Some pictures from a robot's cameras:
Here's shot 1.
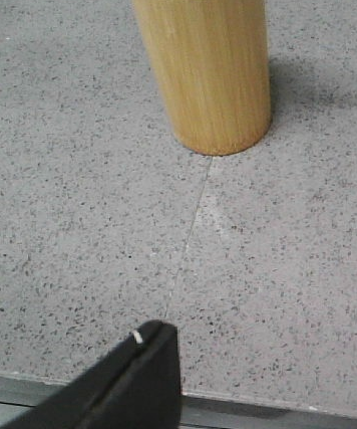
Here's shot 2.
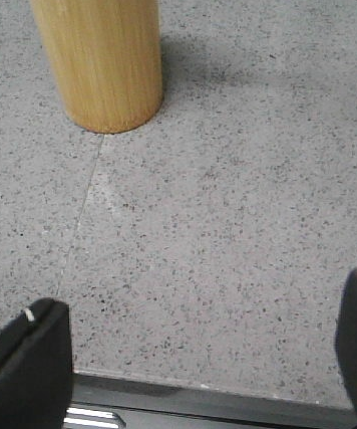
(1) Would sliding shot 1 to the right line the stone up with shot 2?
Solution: No
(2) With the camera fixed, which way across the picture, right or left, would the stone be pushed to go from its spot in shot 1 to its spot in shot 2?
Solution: Left
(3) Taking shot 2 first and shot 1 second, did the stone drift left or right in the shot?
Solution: Right
